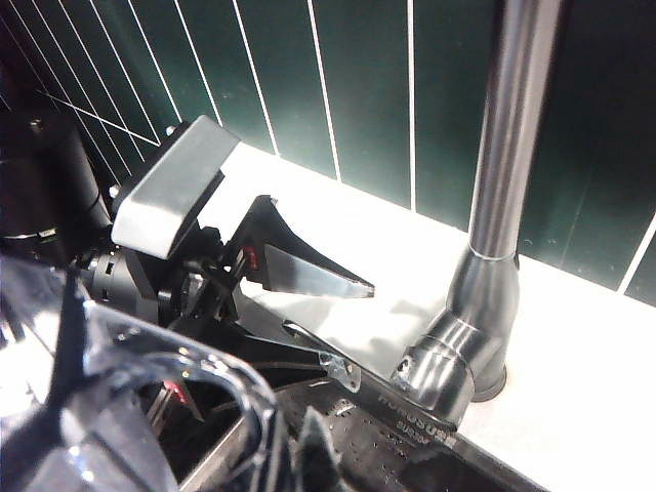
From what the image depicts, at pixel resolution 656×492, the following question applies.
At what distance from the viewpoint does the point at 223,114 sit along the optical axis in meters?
0.47

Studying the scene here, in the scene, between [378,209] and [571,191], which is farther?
[378,209]

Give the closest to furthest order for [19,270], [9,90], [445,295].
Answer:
[19,270], [445,295], [9,90]

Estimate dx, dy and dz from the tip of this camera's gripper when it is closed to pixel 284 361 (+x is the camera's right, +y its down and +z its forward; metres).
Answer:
(-0.015, 0.019, 0.129)

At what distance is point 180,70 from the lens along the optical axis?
0.47 m

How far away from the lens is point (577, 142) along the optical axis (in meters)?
0.26

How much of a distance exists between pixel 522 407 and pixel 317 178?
254 millimetres

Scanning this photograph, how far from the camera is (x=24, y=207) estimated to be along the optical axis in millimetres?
222

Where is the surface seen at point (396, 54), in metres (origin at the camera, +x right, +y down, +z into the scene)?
(0.039, -0.120, 0.295)

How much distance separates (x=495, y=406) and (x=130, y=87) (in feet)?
1.74

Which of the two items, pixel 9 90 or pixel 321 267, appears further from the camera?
pixel 9 90

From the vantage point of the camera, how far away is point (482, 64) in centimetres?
26.2

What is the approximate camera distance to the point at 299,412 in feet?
1.12

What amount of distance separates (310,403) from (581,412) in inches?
7.31

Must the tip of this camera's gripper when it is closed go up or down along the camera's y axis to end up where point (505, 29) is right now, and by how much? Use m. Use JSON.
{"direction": "up", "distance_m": 0.108}

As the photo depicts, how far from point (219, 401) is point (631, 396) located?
270 millimetres

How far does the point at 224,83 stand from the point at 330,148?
12.6cm

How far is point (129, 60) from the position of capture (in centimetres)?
52.9

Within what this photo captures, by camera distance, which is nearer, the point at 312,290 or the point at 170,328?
the point at 170,328

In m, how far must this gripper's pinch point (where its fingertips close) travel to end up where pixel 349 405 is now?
0.25

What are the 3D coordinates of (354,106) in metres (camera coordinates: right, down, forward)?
(0.015, -0.103, 0.348)

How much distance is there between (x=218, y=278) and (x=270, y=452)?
18.0 centimetres

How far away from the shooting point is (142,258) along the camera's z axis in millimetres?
231

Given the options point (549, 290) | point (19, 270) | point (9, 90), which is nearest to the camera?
point (19, 270)

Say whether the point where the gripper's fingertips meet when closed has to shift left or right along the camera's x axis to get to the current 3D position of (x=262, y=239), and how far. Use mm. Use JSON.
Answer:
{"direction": "left", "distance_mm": 33}

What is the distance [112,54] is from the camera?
1.789 feet

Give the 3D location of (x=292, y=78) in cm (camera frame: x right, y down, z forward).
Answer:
(-3.3, -13.2, 37.2)
